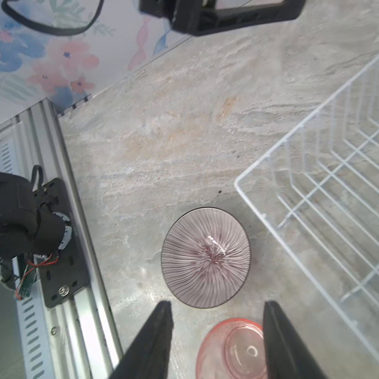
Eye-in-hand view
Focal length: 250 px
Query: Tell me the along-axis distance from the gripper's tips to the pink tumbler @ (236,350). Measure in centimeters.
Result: 12.2 centimeters.
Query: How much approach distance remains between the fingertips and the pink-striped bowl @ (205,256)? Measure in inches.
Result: 8.1 inches.
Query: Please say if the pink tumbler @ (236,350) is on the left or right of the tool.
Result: Right.
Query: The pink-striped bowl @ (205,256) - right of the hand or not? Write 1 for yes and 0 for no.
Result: 0
